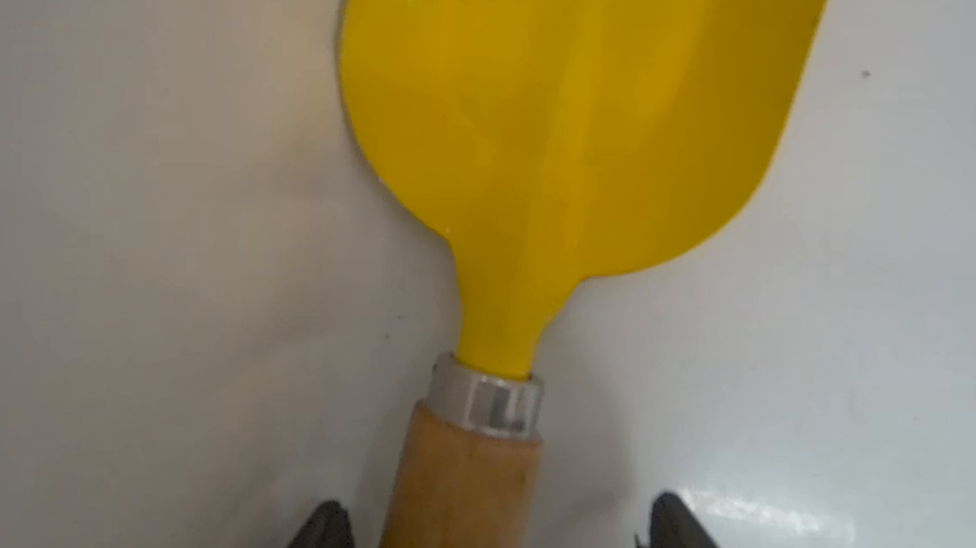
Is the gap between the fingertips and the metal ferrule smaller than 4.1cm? Yes.
